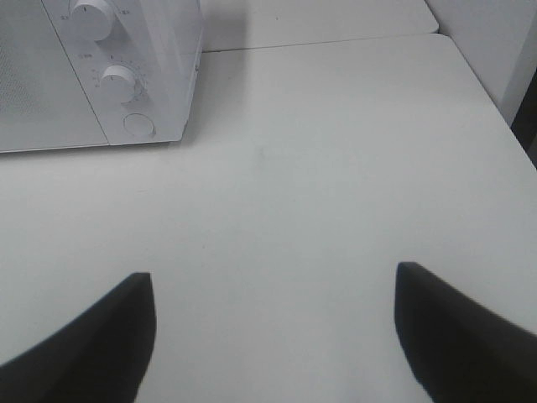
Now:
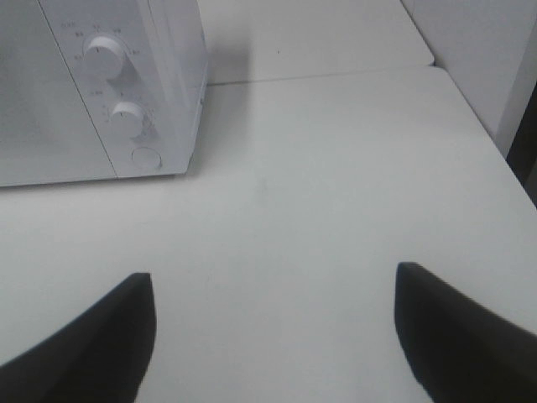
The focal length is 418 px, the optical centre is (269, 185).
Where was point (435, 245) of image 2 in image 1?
[433, 216]
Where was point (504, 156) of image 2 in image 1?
[510, 124]
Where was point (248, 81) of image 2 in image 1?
[245, 48]
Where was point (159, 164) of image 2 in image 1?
[152, 131]
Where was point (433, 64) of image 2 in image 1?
[437, 31]
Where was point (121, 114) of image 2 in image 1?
[111, 78]
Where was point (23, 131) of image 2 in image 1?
[10, 96]
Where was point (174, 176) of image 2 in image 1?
[169, 144]
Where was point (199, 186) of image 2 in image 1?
[194, 155]
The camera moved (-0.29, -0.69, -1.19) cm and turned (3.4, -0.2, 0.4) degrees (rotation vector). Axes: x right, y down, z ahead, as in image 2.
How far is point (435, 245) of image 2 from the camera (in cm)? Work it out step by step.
Match in image 1: (433, 216)
Lens distortion: small
Corrected for the turn = (433, 216) rotated by (-3.4, 0.2, -0.4) degrees = (436, 240)
Shift in y = 240 - 245 = -5 px, too small to triangulate
Depth by eye ~ 45.2 cm
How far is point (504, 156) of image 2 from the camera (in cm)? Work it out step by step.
Match in image 1: (510, 124)
Lens distortion: small
Corrected for the turn = (510, 124) rotated by (-3.4, 0.2, -0.4) degrees = (510, 147)
Shift in y = 147 - 156 = -9 px, too small to triangulate
Depth by eye ~ 57.9 cm
